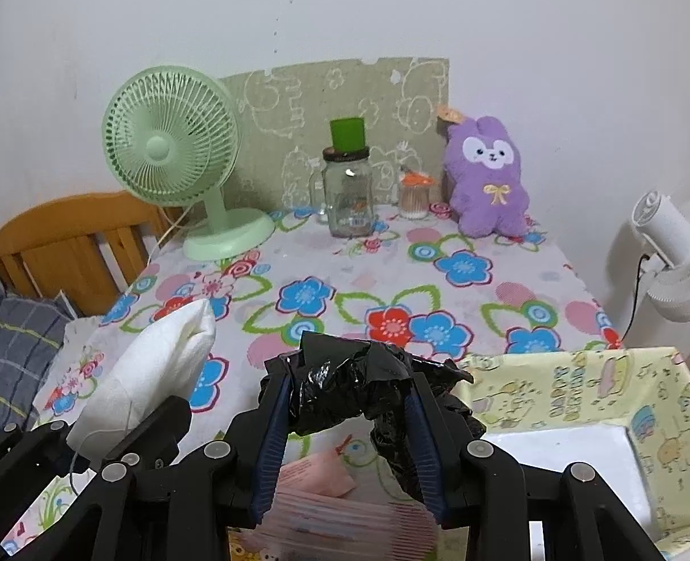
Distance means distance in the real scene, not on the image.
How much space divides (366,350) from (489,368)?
0.129 meters

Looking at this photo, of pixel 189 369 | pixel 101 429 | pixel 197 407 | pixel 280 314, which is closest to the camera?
pixel 101 429

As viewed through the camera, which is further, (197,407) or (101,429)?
(197,407)

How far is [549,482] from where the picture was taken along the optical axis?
0.064 m

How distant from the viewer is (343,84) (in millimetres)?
550

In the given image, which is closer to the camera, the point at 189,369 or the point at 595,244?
the point at 189,369

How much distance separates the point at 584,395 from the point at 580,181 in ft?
1.912

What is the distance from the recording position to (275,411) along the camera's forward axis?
0.309ft

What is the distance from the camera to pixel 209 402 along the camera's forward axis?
0.314 m

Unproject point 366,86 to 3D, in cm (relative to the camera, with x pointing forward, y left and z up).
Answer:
(54.9, -3.7, 34.2)

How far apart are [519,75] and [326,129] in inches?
14.76

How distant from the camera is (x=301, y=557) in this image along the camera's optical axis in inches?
7.46

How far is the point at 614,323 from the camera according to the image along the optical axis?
79.2 centimetres

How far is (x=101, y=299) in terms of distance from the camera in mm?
825

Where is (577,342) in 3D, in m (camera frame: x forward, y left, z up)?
(0.326, -0.261, -0.067)

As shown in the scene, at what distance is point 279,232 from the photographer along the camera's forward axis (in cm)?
60.5

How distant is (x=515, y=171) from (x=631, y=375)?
0.410 metres

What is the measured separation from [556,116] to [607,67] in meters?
0.176

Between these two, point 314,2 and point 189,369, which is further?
point 314,2

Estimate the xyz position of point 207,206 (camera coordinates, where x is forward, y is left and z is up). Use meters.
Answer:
(0.563, 0.237, 0.129)

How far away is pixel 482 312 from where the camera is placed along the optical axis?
1.266ft

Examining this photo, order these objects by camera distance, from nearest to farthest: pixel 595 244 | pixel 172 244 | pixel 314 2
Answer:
pixel 314 2 < pixel 172 244 < pixel 595 244

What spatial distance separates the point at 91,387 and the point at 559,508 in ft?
1.513
